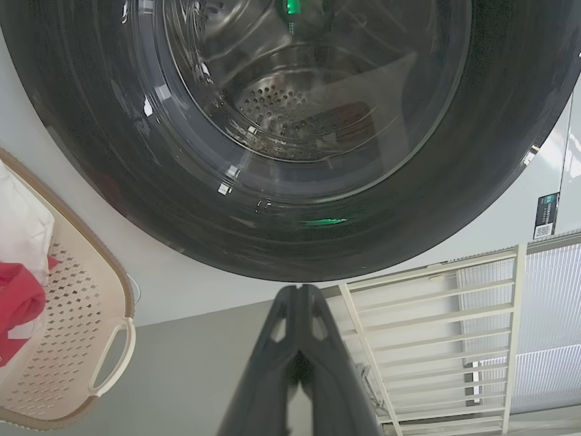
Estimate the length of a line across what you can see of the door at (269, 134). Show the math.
Real span ~ 49.6 cm
Opposite edges: (51, 134), (549, 134)
Span in pixels = 549 - 51 = 498 px
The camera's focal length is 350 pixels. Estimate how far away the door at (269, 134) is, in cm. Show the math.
Distance = focal length * real span / span in pixels = 350 * 49.6 / 498 = 34.9 cm
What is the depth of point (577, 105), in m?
0.36
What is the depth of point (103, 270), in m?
0.51
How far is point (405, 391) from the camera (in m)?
2.60
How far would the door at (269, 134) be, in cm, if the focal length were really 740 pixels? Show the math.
Distance = focal length * real span / span in pixels = 740 * 49.6 / 498 = 73.7 cm
